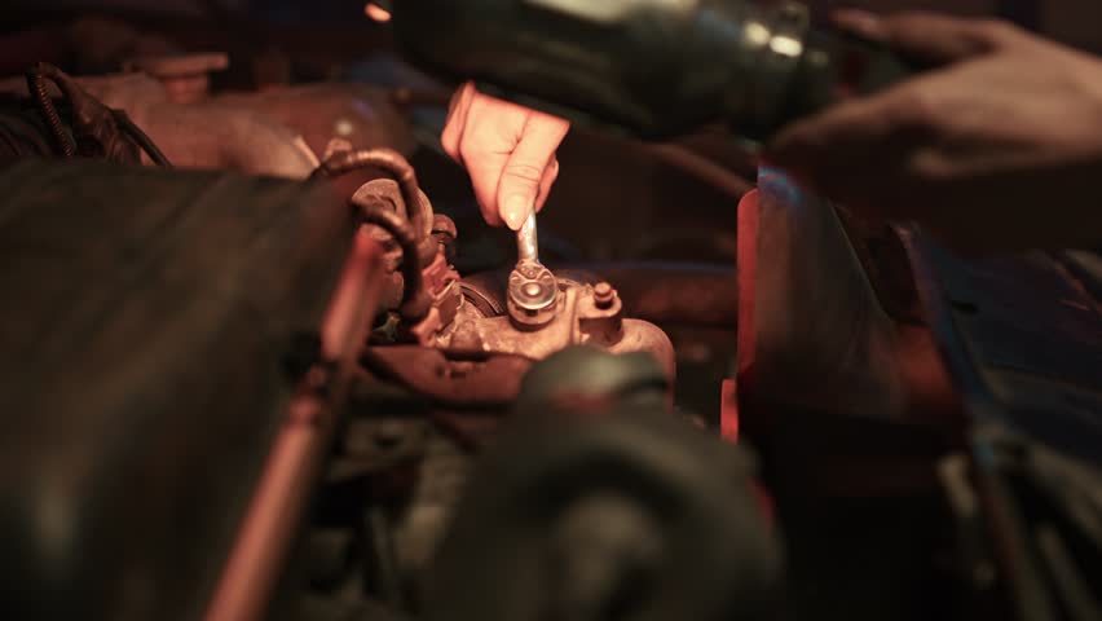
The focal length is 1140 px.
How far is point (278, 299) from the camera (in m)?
0.579
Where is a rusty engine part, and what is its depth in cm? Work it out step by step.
Position in the image: (450, 300)
Edges: (313, 174), (673, 375)
Size in pixels = sqrt((673 - 313)**2 + (375 - 174)**2) = 412 px
Physical size ~ 30.3 cm
Distance = focal length * physical size / size in pixels = 1140 * 30.3 / 412 = 83.8 cm
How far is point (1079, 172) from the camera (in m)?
0.574
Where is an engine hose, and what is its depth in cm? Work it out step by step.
Position in the image: (409, 259)
Edges: (378, 202), (424, 317)
Size in pixels = sqrt((424 - 378)**2 + (317 - 202)**2) = 124 px
Physical size ~ 7.9 cm
Distance = focal length * physical size / size in pixels = 1140 * 7.9 / 124 = 72.6 cm
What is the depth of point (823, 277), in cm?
75.5
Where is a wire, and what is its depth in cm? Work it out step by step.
Position in the image: (49, 108)
Edges: (35, 65), (67, 158)
Size in pixels = sqrt((67 - 35)**2 + (158 - 65)**2) = 98 px
Physical size ~ 7.0 cm
Distance = focal length * physical size / size in pixels = 1140 * 7.0 / 98 = 81.4 cm
